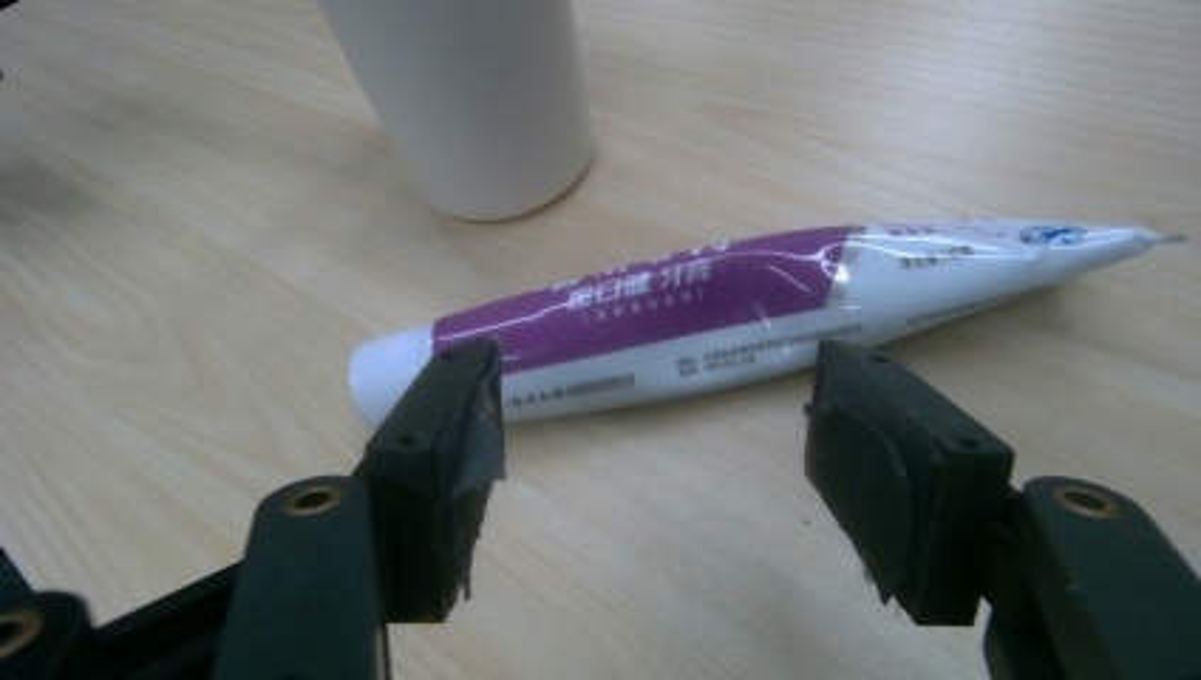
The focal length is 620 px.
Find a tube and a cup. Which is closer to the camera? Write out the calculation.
Tube: pixel (709, 321), depth ≈ 15.3 cm
Cup: pixel (474, 97), depth ≈ 17.8 cm
Compare the depths: 15.3 < 17.8
Closer: tube
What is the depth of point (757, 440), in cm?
15.7
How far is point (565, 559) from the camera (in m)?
0.15
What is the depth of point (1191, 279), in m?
0.16
